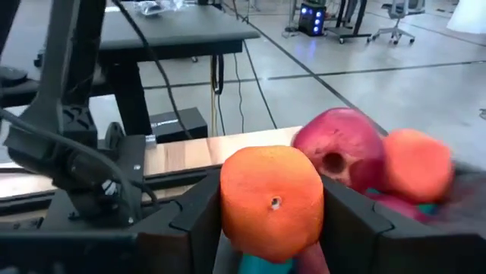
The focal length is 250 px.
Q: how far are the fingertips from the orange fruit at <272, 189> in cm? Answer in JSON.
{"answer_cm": 3.1}

